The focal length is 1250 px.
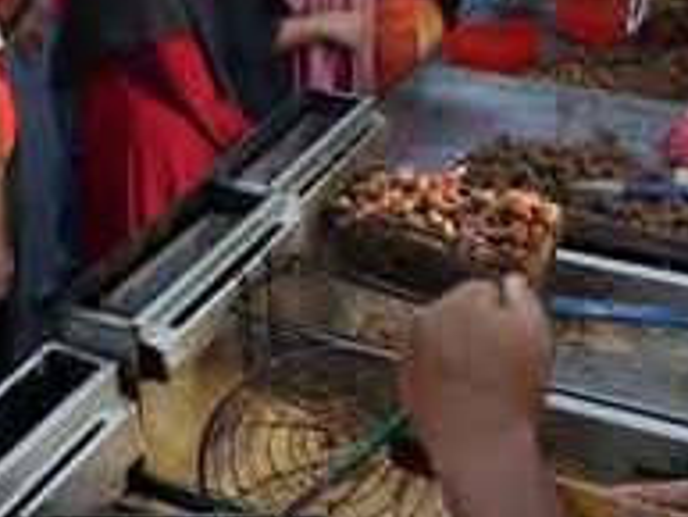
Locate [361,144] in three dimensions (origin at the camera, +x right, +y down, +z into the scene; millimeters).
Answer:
(40, -234, 2558)

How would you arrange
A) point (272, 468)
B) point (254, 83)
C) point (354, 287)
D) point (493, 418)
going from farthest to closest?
point (254, 83) → point (354, 287) → point (272, 468) → point (493, 418)

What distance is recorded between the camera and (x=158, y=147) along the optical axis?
3.15 m

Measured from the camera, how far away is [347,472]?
173cm

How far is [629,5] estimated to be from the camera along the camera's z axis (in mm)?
3987

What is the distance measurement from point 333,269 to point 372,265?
3.3 inches

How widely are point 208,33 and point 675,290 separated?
1.38 m

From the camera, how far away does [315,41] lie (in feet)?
10.9

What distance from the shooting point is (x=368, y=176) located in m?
2.50

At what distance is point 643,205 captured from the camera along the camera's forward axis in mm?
2735

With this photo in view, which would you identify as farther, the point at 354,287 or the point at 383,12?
the point at 383,12

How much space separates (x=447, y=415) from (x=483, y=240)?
117cm

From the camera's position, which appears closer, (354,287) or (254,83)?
(354,287)

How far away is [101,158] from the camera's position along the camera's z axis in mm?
3284

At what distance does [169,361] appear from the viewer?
6.01 feet

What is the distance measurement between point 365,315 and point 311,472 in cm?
43

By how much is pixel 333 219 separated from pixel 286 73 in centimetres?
114

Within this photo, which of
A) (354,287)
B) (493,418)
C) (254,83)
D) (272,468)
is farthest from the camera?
(254,83)

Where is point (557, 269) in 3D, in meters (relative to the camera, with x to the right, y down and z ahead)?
(0.43, 0.02, 2.49)

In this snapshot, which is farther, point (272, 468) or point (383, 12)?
point (383, 12)

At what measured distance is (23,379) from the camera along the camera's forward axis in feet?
5.88

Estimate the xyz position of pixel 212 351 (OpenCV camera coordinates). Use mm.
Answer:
(-209, 149, 2034)

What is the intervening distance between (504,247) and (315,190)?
38 centimetres
